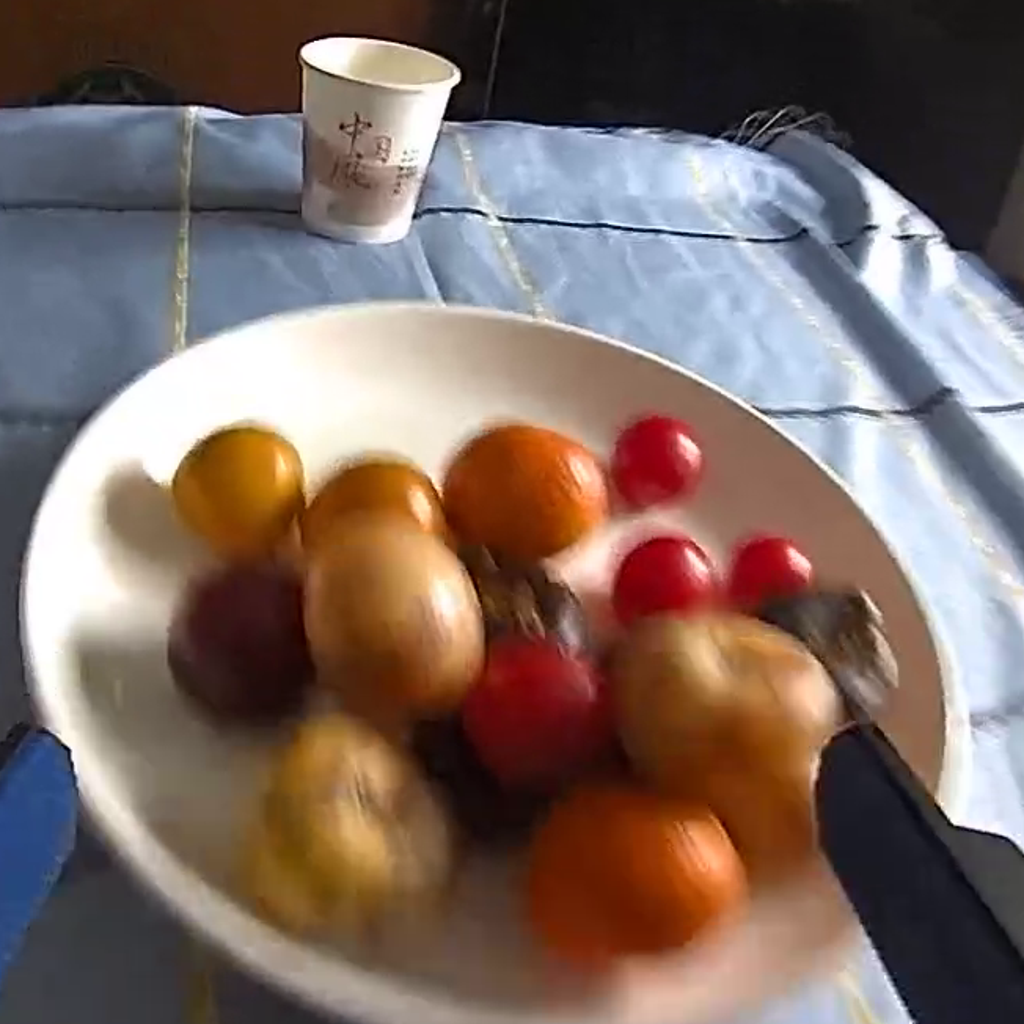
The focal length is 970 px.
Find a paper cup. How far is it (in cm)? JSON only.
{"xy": [374, 102], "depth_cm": 39.9}
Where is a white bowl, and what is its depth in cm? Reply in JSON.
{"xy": [340, 379], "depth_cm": 32.3}
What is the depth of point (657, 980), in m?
0.183
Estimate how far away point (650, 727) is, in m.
0.189
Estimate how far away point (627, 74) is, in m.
1.204
